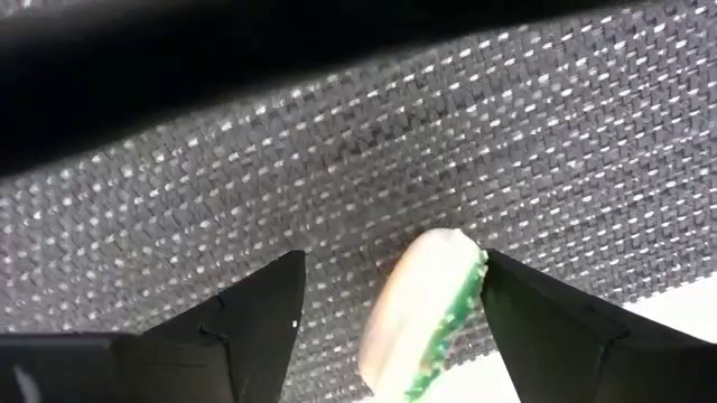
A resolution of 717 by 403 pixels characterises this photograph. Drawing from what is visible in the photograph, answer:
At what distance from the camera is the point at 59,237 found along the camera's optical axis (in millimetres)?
118

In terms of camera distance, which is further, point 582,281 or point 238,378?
point 582,281

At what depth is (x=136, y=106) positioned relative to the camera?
0.327 ft

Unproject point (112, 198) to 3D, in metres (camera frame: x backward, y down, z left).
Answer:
(-0.112, -0.002, 0.077)

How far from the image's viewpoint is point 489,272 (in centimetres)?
9.7

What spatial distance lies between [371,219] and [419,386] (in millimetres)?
50

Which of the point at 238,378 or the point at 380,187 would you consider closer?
the point at 238,378

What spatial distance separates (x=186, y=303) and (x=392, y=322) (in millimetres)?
79

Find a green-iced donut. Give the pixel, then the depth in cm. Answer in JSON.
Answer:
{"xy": [424, 319], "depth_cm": 9.6}

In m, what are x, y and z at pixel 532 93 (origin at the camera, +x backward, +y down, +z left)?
(-0.100, -0.031, -0.048)

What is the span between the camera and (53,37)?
3.61 inches

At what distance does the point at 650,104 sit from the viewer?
0.102 metres

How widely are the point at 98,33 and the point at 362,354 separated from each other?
0.363ft

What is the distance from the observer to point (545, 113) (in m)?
0.103

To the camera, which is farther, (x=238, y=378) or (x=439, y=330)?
(x=439, y=330)

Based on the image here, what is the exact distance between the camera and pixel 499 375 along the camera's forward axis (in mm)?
151

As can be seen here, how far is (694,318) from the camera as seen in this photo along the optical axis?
13.8cm
